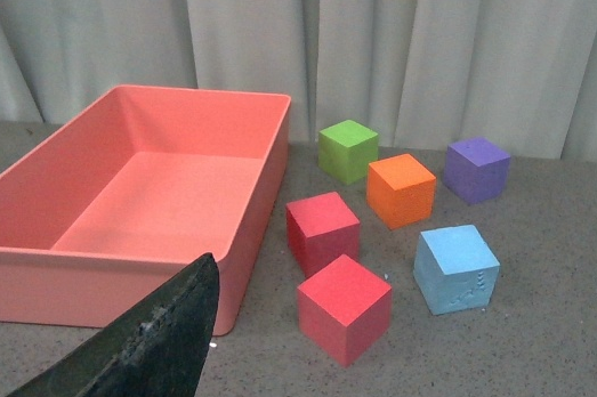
**To centre the plain blue block at (457, 266) in view, should the wrist camera pan right or left?**
right

**If the photo were rotated 180 degrees, would the red block at (345, 301) be to the left or right of the plain blue block at (457, 266)?**
right

